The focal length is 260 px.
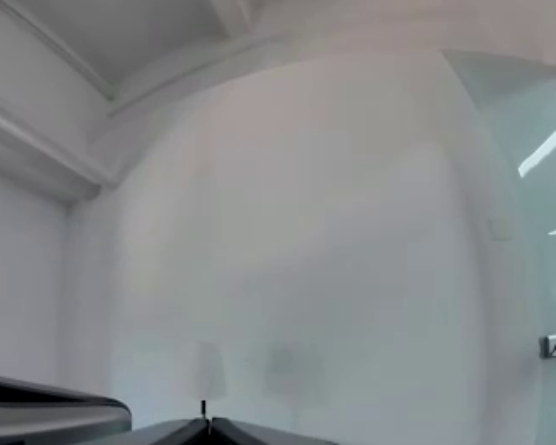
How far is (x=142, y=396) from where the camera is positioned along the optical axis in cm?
91.6

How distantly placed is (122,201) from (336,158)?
118.6cm

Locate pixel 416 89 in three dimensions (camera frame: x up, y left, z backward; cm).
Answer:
(66.5, -68.7, -125.1)

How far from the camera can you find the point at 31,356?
0.931m

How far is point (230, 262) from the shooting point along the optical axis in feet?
3.599

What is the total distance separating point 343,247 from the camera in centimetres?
103.3

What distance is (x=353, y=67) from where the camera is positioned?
1.379 m

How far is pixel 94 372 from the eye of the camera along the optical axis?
3.300 feet

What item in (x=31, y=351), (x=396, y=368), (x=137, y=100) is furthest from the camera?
(x=137, y=100)

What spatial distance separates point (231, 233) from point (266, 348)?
518 mm

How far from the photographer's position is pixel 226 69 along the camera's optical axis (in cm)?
168.3

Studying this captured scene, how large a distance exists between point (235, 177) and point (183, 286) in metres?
0.575

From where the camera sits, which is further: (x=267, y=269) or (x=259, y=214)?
(x=259, y=214)

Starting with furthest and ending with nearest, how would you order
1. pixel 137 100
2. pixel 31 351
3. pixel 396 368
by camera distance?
pixel 137 100 > pixel 31 351 > pixel 396 368

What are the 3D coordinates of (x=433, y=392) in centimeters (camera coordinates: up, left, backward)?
(-55.6, -59.4, -76.3)

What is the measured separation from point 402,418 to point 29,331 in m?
1.951

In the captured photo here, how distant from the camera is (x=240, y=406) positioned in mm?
845

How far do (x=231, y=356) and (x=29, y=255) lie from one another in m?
1.396

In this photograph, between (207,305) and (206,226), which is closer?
(207,305)

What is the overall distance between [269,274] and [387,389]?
2.052ft

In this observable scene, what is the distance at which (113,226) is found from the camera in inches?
52.53

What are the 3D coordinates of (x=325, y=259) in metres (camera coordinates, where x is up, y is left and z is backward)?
(-0.139, -0.189, -1.027)

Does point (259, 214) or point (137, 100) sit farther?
point (137, 100)
